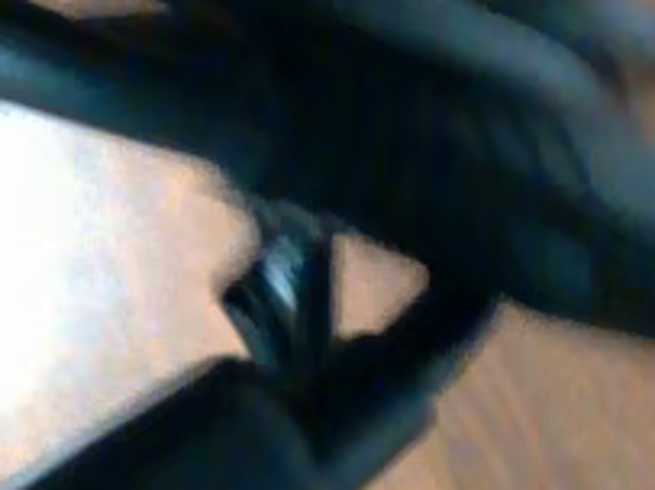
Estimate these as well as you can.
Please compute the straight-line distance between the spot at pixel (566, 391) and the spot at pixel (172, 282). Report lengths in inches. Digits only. 6.9
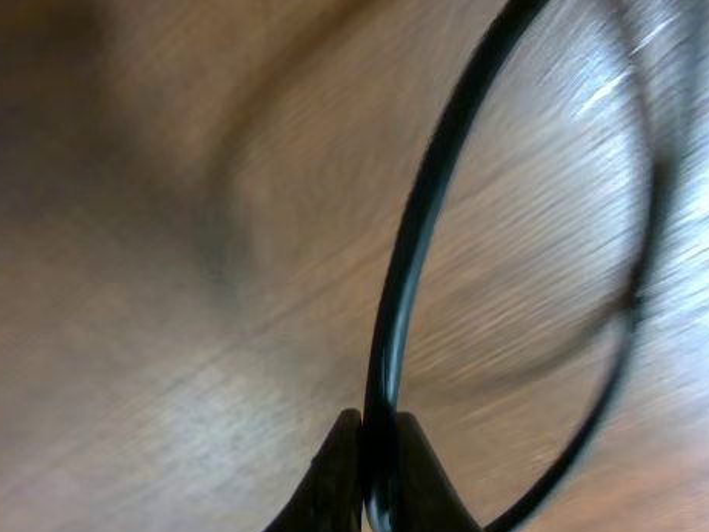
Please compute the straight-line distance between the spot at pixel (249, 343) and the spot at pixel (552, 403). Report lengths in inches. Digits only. 4.0
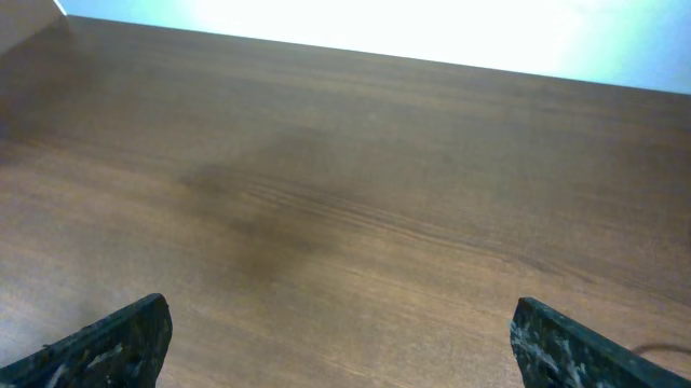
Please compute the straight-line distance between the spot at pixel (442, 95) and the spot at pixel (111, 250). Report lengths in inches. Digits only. 23.2
